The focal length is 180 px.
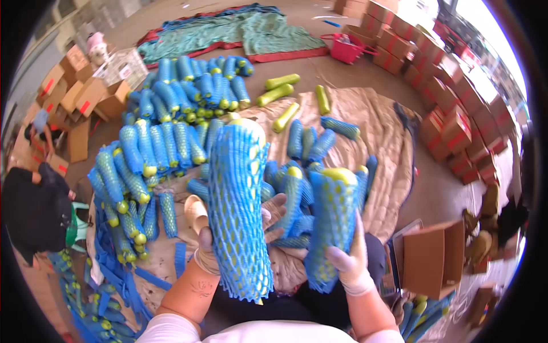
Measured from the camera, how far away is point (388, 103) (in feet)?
3.262

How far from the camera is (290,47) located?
1.232m

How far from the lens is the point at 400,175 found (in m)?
0.732

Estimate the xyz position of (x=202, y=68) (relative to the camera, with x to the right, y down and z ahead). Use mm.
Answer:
(-406, -612, 924)

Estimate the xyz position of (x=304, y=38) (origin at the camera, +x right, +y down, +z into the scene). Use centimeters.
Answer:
(33.4, -113.9, 124.5)

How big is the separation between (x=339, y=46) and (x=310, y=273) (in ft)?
4.727

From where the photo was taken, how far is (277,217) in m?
0.295

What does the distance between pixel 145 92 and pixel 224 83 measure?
47.2cm

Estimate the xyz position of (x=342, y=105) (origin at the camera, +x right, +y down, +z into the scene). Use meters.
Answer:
(0.464, -0.370, 0.963)

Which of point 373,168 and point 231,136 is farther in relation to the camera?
point 373,168

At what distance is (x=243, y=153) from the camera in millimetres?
178

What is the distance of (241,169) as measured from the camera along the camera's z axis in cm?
17.8

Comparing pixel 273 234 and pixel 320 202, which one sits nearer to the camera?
pixel 320 202

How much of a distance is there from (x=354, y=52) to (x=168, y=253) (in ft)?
5.673

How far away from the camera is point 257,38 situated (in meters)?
1.233

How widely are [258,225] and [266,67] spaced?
1.185 metres

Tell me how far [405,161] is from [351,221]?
0.822 meters

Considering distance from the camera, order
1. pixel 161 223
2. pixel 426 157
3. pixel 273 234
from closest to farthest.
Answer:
pixel 273 234
pixel 161 223
pixel 426 157

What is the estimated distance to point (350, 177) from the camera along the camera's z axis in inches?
9.74

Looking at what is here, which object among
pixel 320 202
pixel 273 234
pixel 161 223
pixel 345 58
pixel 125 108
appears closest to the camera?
pixel 320 202

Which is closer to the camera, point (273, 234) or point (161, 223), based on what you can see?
point (273, 234)

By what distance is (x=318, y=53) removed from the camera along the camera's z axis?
117.4 cm

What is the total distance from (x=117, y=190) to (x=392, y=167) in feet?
4.135
